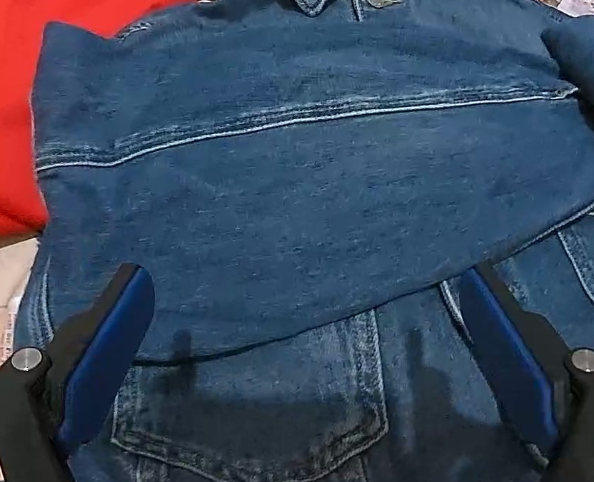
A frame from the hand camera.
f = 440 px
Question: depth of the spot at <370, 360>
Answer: approx. 172 mm

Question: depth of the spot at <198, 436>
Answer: approx. 156 mm

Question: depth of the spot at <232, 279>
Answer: approx. 192 mm

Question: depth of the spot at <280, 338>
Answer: approx. 180 mm

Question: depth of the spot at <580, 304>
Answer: approx. 186 mm

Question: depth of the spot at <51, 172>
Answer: approx. 201 mm

